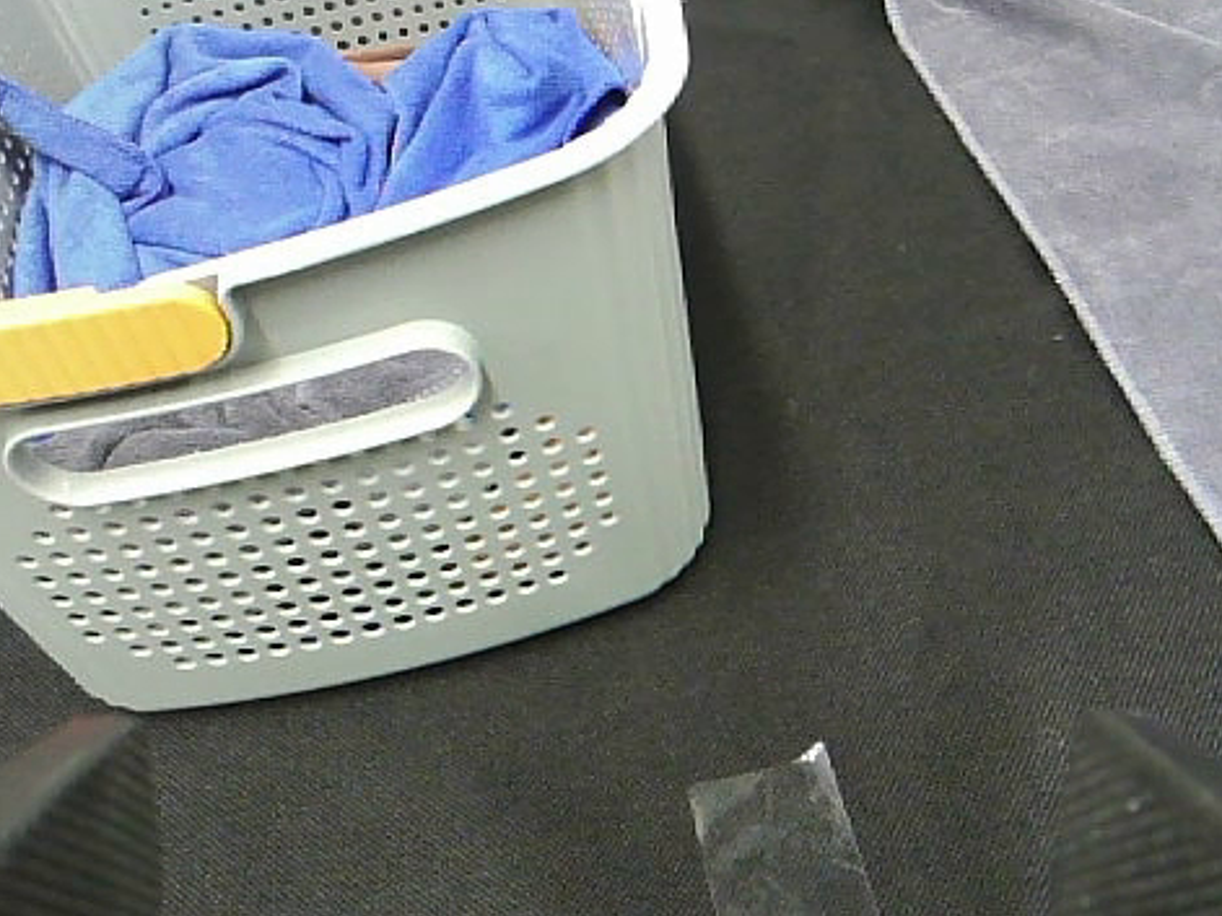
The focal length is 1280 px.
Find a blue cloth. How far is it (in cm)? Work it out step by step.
Position in the image: (229, 138)
Opposite edges: (32, 187), (589, 38)
Span in the image = sqrt((589 - 32)^2 + (187 - 38)^2) = 577 px
Real span: about 23.4 cm
Distance = focal length * real span / span in the image = 1280 * 23.4 / 577 = 51.9 cm
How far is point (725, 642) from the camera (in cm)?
43.0
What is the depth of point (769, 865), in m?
0.379
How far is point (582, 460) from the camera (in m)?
0.379
